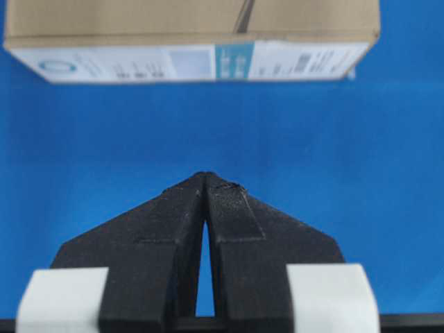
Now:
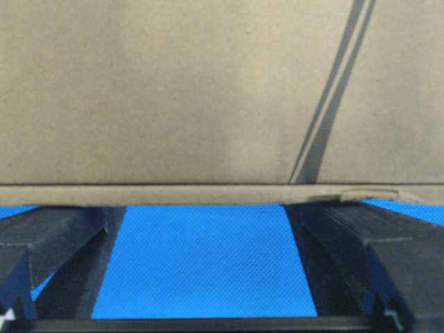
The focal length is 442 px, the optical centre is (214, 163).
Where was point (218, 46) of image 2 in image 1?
out of view
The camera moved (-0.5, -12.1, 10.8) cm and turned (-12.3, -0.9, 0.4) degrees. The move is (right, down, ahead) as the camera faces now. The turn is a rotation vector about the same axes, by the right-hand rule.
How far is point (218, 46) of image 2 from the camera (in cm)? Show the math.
Same point in image 1: out of view, so can't triangulate
Estimated depth ≈ 10.9 cm
